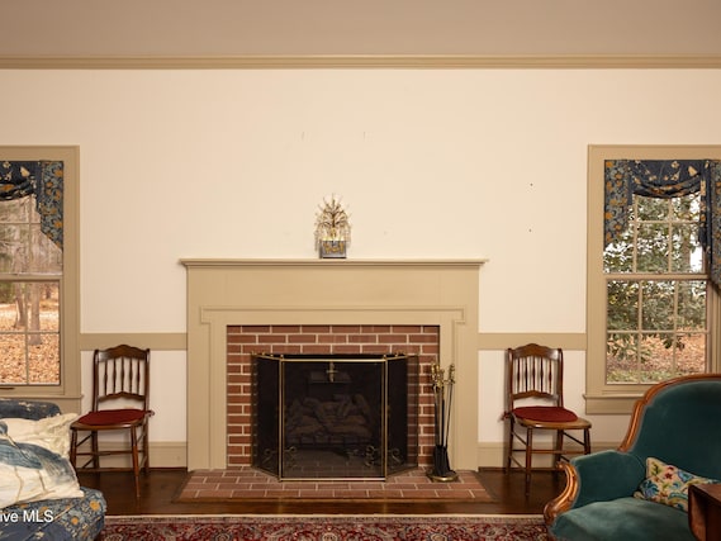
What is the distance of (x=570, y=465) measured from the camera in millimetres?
2549

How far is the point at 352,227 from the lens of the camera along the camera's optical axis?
3981 mm

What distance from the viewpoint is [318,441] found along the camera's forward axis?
3821 mm

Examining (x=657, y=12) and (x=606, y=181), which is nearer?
(x=657, y=12)

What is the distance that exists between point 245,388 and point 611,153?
304cm

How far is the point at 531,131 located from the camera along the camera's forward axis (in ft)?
13.1

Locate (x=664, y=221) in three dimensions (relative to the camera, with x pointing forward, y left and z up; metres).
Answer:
(4.12, -2.18, 0.35)

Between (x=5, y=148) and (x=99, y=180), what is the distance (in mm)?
677

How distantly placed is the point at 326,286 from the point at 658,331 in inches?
95.4

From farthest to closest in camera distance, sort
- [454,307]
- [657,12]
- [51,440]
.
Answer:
1. [454,307]
2. [657,12]
3. [51,440]

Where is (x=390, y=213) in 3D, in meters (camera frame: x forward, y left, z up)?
(3.98, -0.21, 0.40)

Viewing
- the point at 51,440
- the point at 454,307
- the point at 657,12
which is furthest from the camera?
the point at 454,307

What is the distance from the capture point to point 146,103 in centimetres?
388

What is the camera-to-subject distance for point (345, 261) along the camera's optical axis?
386 centimetres

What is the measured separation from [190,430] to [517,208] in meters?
2.75

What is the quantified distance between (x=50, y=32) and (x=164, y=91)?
75 centimetres

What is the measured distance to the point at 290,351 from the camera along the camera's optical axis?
3944 millimetres

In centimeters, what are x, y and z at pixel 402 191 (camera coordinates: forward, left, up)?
(398, -29, 55)

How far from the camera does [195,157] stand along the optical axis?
3.90 meters

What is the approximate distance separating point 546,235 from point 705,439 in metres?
1.77

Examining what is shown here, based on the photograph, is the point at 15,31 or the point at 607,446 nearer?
the point at 15,31

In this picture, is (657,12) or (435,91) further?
(435,91)

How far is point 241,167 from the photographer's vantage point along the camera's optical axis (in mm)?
3920
